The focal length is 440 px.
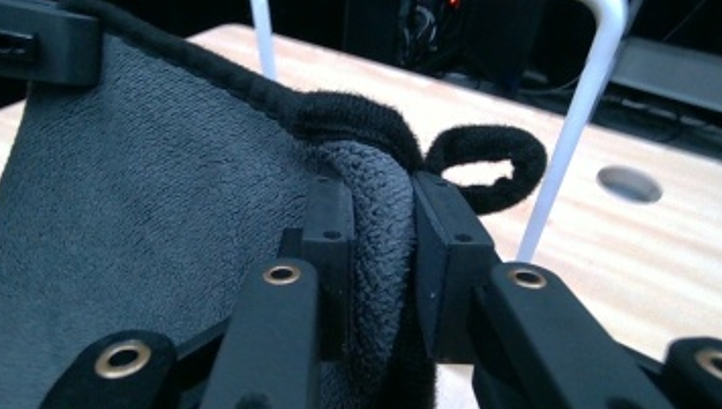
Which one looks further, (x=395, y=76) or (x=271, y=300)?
(x=395, y=76)

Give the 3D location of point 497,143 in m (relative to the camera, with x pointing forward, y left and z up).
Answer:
(0.102, -0.031, 0.014)

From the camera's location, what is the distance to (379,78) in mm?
520

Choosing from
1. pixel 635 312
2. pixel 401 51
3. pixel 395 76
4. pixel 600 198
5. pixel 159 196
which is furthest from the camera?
pixel 401 51

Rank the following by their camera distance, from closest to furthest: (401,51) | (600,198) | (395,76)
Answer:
(600,198)
(395,76)
(401,51)

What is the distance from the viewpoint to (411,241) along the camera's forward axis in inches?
3.54

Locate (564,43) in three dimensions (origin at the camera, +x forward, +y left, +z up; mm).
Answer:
(1837, -839, 665)

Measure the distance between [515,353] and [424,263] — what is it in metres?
0.028

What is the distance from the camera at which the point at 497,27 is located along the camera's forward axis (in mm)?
1670

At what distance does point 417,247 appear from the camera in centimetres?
8.8

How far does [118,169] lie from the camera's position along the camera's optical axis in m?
0.132

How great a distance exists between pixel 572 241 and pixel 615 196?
0.254ft

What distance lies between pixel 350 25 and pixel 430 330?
5.437 feet

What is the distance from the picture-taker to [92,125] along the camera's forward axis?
0.462 ft

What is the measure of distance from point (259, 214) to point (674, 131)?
2.040 metres

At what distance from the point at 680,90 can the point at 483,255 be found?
66.34 inches

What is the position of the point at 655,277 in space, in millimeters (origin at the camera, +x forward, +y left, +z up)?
(302, -196, -49)

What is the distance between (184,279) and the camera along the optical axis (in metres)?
0.117

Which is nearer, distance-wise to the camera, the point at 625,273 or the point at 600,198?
the point at 625,273

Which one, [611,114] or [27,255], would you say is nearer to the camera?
[27,255]

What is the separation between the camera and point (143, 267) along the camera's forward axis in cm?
12.2

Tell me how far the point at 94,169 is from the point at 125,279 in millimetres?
37

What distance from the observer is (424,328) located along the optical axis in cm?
8.3
